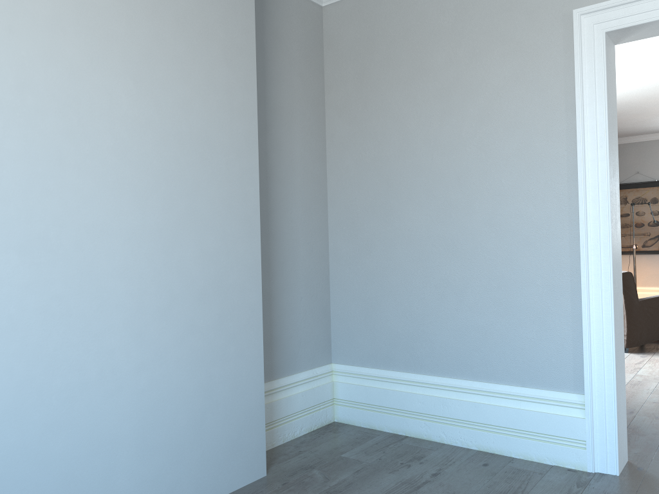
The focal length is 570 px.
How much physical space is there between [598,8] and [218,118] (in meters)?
1.84

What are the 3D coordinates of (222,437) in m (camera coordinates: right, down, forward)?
(-0.47, 0.87, 2.54)

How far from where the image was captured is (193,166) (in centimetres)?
245

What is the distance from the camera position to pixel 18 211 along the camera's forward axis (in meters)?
1.87

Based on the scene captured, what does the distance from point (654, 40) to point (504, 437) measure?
367cm

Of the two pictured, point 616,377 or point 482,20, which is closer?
point 616,377

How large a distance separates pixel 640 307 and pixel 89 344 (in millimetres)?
5230

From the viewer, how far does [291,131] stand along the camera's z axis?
3407mm

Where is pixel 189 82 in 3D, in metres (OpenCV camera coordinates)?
(-0.60, -0.69, 2.45)

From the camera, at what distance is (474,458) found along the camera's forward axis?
2902 mm

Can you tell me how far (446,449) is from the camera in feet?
9.98

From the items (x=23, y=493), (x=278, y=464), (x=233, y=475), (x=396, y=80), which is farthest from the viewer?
(x=396, y=80)

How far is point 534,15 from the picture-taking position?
2875mm

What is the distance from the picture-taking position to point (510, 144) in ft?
9.69

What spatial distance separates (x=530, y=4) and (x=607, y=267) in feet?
4.49

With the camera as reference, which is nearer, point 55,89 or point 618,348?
point 55,89

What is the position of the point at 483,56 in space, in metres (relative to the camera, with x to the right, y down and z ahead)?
(0.82, -0.99, 3.04)

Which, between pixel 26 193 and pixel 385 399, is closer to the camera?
pixel 26 193

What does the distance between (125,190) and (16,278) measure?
512 millimetres

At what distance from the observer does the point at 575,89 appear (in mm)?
2720

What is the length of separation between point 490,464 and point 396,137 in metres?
1.85

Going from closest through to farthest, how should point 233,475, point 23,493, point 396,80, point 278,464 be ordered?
point 23,493, point 233,475, point 278,464, point 396,80

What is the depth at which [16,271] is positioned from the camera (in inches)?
73.1
